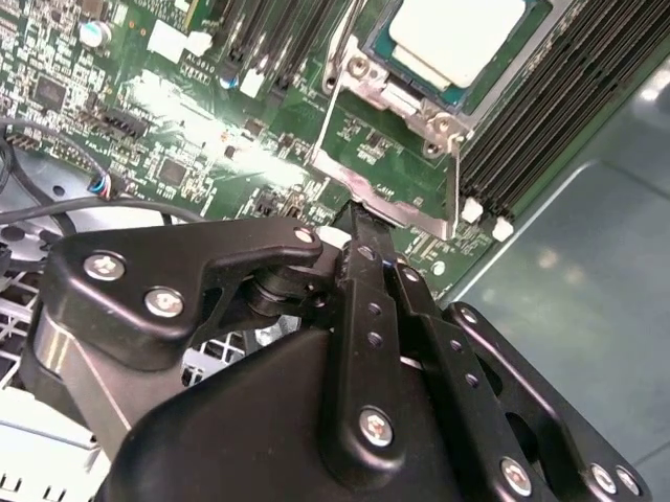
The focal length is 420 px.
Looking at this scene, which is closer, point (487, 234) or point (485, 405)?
point (485, 405)

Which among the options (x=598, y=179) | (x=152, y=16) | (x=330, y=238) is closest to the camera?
(x=330, y=238)

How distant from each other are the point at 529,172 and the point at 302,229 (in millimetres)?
138

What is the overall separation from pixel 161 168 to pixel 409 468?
0.176m

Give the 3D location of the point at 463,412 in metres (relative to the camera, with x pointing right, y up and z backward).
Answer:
(0.023, -0.029, -0.074)

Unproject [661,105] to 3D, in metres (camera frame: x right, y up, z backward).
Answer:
(0.141, 0.062, -0.176)

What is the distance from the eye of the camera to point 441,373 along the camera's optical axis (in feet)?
0.278

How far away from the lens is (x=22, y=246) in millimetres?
222

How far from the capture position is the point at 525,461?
0.070 metres

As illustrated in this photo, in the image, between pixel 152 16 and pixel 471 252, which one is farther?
pixel 471 252

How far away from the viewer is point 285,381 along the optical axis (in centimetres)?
7.1

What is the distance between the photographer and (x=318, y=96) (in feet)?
0.599

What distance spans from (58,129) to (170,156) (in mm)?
50

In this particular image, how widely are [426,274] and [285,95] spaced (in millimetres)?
125

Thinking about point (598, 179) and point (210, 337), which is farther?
point (598, 179)

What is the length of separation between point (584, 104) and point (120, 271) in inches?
8.01

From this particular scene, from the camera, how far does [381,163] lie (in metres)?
0.200

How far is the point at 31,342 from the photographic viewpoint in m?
0.074

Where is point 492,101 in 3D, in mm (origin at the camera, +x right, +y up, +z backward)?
(71, 66, -185)

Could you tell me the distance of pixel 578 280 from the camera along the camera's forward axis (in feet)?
0.577

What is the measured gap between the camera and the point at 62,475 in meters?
0.185

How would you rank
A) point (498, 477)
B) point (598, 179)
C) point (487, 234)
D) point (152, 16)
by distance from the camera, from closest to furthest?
point (498, 477), point (152, 16), point (598, 179), point (487, 234)

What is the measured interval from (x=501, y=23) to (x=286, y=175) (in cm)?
11.1
